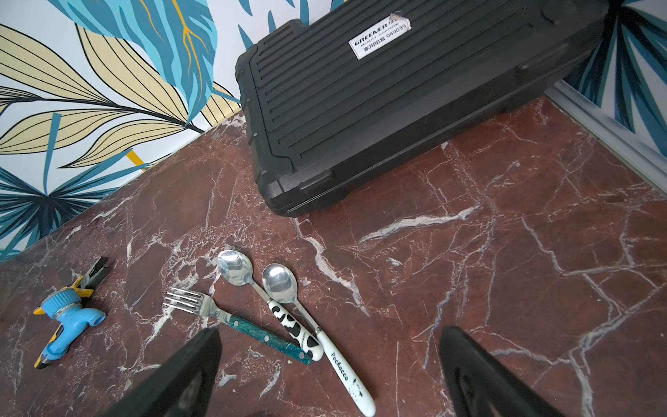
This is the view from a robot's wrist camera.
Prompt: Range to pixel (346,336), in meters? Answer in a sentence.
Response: The depth of pixel (346,336) is 0.245m.

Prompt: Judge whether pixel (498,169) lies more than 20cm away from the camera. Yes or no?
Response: yes

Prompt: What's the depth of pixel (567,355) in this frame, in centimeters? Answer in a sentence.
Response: From the viewpoint of this photo, pixel (567,355) is 18.4cm away.

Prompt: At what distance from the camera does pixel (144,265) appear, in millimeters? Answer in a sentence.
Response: The camera sees pixel (144,265) at a depth of 391mm.

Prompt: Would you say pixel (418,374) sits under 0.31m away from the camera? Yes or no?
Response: yes

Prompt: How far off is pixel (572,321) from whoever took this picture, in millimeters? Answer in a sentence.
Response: In this image, the depth of pixel (572,321) is roughly 190mm.

